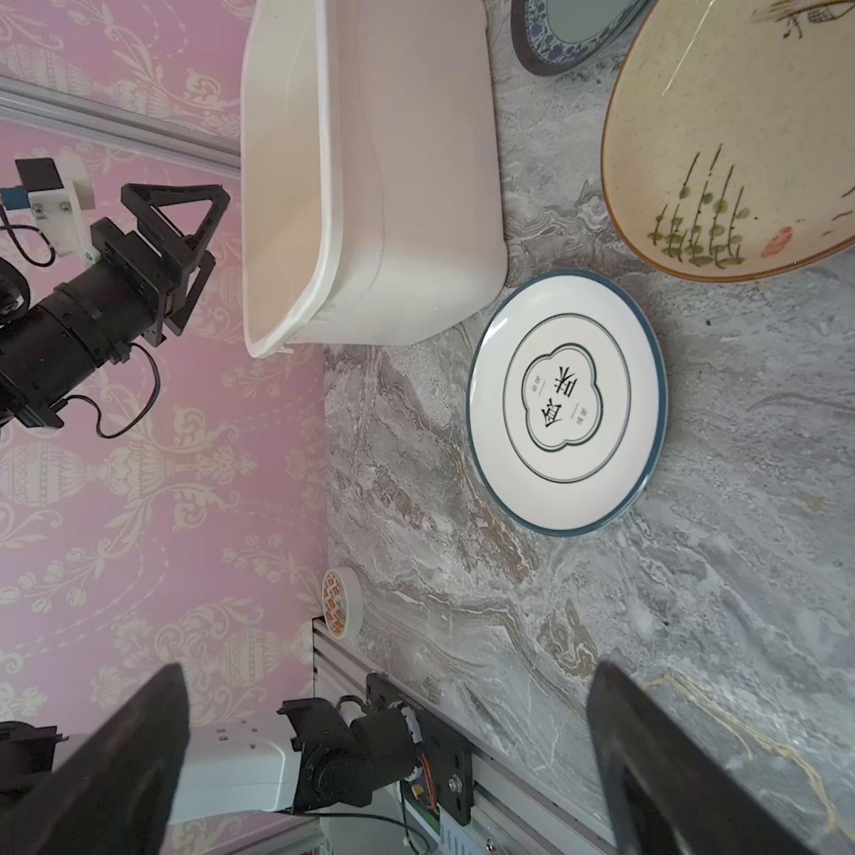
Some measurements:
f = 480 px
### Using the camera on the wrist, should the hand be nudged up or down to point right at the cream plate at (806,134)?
up

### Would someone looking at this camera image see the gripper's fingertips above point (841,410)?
no

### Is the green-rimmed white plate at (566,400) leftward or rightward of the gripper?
right

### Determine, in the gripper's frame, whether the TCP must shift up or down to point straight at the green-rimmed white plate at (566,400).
down

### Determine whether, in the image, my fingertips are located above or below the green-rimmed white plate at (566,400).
below

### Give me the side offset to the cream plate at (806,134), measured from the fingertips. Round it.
20 centimeters to the right

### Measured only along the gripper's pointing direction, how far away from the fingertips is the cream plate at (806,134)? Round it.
21 centimeters

